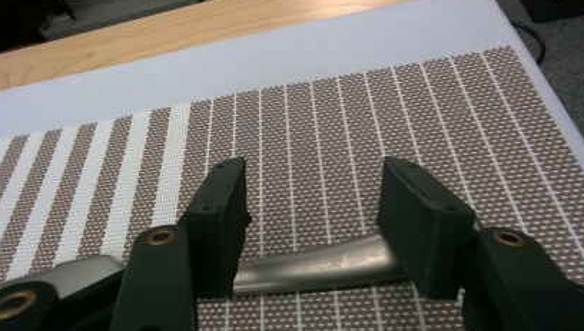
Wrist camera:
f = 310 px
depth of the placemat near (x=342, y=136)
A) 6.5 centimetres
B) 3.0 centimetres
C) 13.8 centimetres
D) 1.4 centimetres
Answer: C) 13.8 centimetres
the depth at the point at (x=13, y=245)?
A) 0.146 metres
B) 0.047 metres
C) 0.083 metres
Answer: A) 0.146 metres
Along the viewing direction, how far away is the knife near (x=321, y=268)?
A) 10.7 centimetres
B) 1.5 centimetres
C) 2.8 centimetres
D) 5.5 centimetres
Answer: A) 10.7 centimetres
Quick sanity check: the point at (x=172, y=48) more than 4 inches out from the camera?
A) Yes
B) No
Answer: A) Yes
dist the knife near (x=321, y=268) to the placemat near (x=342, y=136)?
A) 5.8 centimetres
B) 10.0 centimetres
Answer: A) 5.8 centimetres
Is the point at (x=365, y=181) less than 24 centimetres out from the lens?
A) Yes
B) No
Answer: A) Yes
